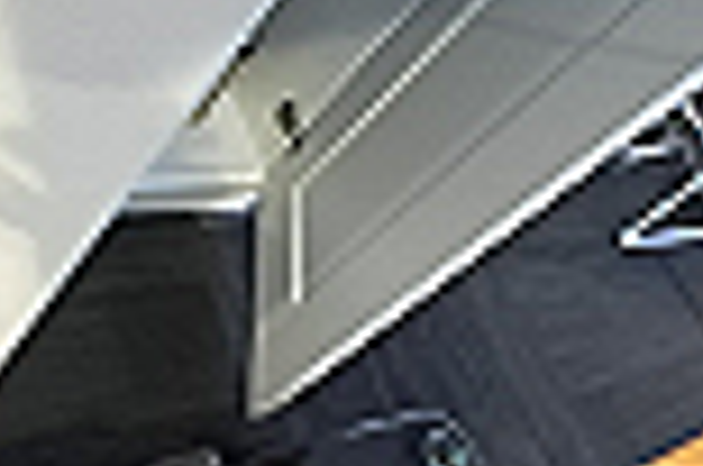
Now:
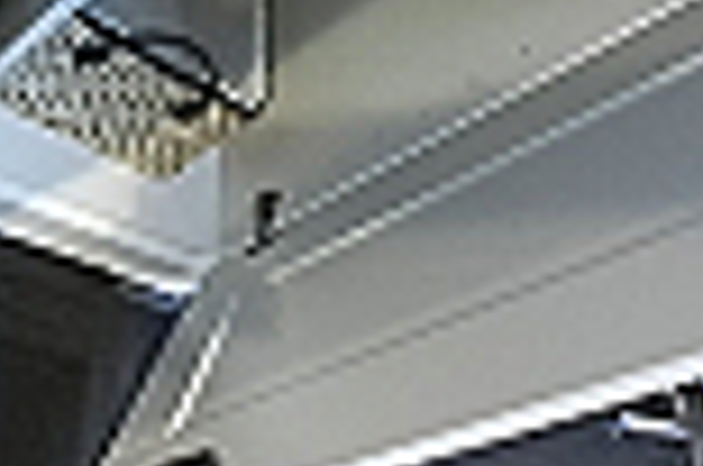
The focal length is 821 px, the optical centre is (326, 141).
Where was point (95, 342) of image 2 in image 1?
[204, 267]
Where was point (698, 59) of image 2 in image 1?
out of view
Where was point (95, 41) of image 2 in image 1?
hidden
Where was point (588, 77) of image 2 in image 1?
out of view
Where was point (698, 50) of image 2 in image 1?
out of view
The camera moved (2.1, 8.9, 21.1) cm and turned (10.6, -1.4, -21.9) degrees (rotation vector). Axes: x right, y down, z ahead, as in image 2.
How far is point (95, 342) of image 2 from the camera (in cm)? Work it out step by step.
In image 1: (204, 267)
Lens distortion: small
Without the rotation = (204, 267) rotated by (-10.6, 1.4, 21.9) degrees = (150, 370)
Parallax in x = 150 - 95 = 55 px
Pixels from centre = 150 - 326 = -176 px
Depth = (focal length · move right - pixels from centre · move ahead) / parallax = (821 · 2.1 - (-176) · 21.1) / 55 = (1724.1 - (-3713.6)) / 55 = 5437.7 / 55 = 98.9 cm
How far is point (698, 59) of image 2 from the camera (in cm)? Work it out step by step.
In image 1: out of view, so can't triangulate
Depth ≈ 64.7 cm
